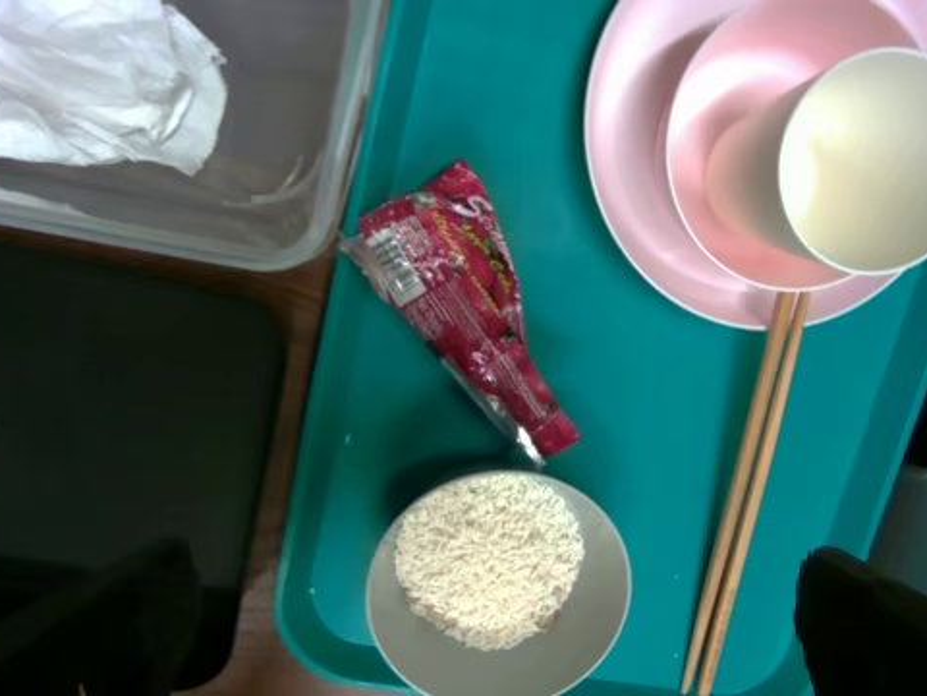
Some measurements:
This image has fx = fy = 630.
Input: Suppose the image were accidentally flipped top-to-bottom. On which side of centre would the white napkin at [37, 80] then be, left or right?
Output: left
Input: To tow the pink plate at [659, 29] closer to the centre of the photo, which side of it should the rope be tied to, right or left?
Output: left
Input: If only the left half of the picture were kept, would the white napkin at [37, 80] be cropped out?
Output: no
